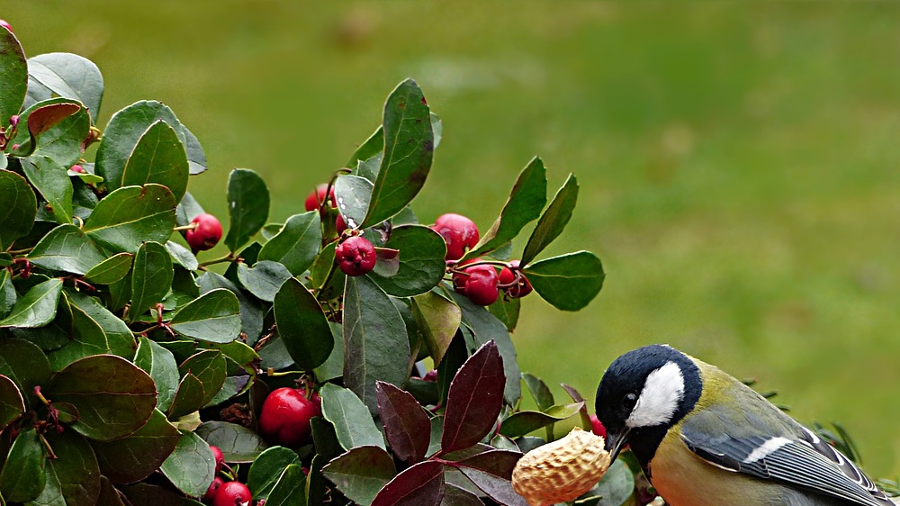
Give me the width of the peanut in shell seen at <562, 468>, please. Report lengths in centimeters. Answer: That'd be about 1.8 cm.
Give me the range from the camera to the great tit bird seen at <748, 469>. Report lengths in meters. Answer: Close to 0.580 m.
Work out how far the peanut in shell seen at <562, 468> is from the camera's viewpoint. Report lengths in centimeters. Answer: Depth: 53.2 cm.
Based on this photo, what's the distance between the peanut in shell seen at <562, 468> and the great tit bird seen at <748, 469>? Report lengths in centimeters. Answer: approx 7.7 cm
